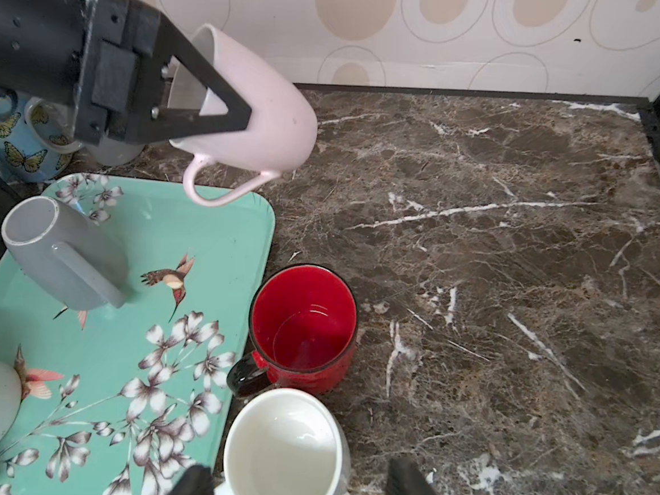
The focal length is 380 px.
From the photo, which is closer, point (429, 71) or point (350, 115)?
point (350, 115)

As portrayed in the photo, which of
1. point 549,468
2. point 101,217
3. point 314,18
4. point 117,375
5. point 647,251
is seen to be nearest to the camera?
point 549,468

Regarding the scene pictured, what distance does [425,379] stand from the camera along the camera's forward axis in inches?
14.10

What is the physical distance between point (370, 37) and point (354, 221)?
0.27m

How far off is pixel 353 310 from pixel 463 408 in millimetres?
140

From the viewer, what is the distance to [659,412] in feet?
1.13

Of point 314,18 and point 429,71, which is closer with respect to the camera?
point 314,18

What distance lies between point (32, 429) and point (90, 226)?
7.39 inches

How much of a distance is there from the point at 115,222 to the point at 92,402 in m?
0.20

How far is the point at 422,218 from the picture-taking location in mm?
449

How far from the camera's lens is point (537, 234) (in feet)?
1.43

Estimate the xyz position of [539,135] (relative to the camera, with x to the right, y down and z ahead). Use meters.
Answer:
(0.260, -0.130, 0.510)

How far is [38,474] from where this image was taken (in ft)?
1.02

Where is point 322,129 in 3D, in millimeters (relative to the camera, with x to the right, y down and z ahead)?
(-13, -149, 527)

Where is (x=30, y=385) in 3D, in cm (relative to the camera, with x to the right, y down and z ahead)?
(-29.9, 12.8, 34.9)

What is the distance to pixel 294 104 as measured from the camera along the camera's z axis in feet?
0.97

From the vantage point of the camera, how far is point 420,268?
41.8cm

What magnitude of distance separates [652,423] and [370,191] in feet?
1.08

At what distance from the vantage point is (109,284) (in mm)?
352

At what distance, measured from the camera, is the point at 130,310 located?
0.39 metres

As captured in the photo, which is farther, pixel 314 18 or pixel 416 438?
pixel 314 18

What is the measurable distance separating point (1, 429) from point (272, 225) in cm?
31.5

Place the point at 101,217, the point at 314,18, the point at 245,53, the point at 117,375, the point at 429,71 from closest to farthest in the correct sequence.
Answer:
the point at 245,53, the point at 117,375, the point at 101,217, the point at 314,18, the point at 429,71
